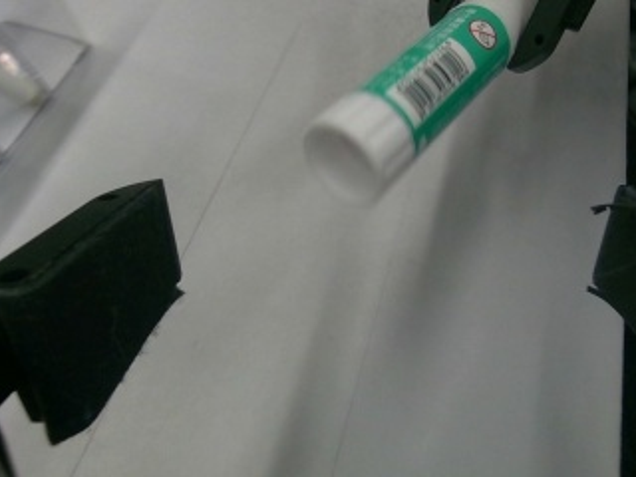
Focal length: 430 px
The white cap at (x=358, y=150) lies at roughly 10.7 centimeters from the camera.
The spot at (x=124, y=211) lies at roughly 7.6 centimeters from the camera.
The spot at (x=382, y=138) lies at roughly 10.6 centimeters from the camera.
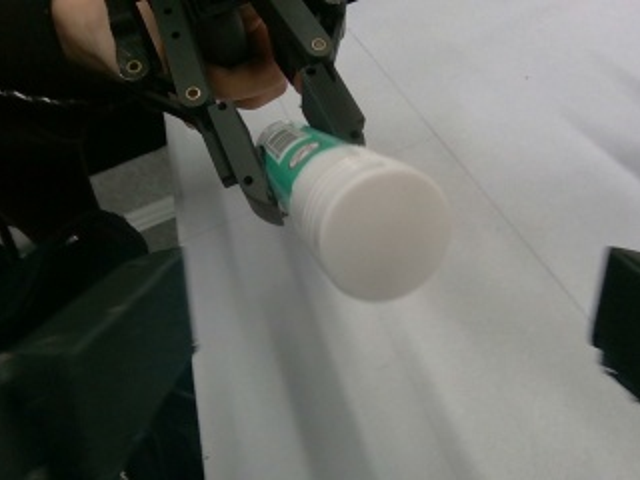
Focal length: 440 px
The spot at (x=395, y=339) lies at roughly 22.8 centimeters from the camera.
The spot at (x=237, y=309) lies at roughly 26.9 centimeters from the camera.
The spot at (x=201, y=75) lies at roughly 15.4 centimeters from the camera.
